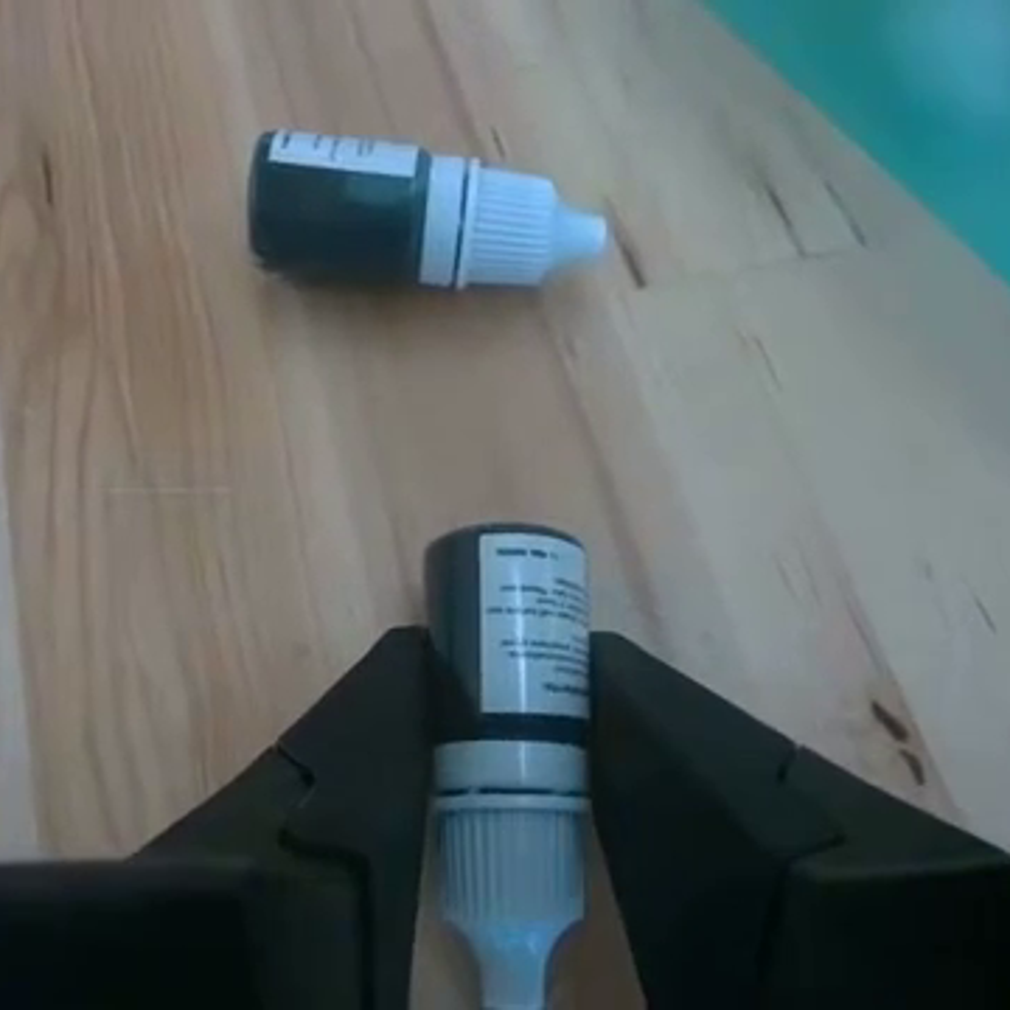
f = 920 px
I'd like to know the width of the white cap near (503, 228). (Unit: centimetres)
1.5 centimetres.
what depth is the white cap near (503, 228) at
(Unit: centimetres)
12.3 centimetres.
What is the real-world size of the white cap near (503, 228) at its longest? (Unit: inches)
1.0 inches.
